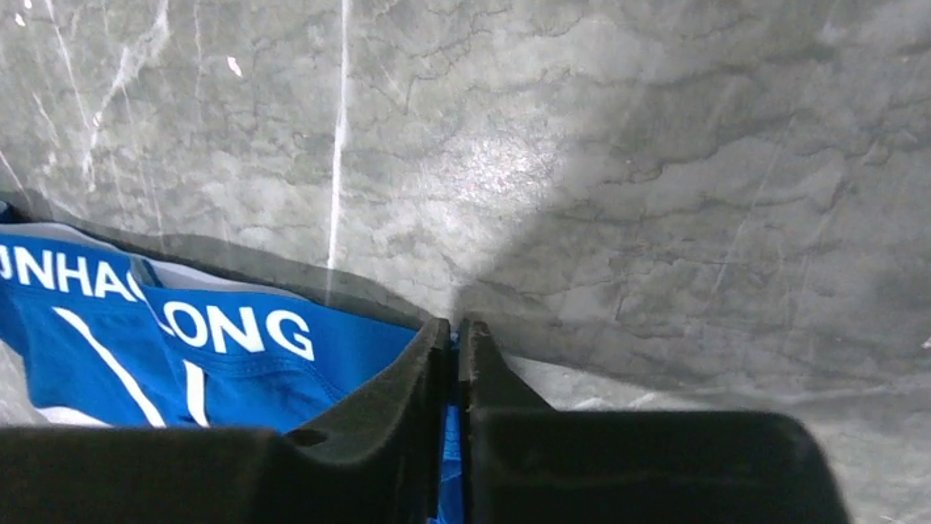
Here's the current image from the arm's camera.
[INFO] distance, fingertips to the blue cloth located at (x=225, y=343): 9.4 cm
